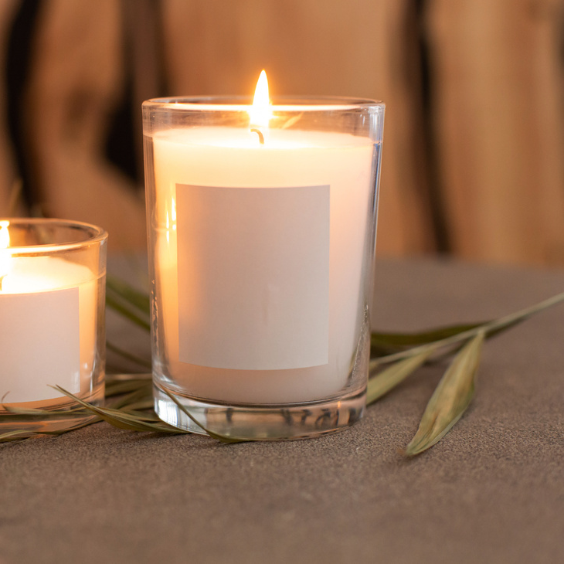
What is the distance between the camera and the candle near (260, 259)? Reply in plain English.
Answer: Its depth is about 383 millimeters.
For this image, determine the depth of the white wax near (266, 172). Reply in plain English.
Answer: It's roughly 379 millimeters from the lens.
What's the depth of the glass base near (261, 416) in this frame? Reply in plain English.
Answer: That's 390 millimeters.
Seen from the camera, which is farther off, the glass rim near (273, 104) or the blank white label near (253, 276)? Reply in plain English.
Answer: The glass rim, by depth.
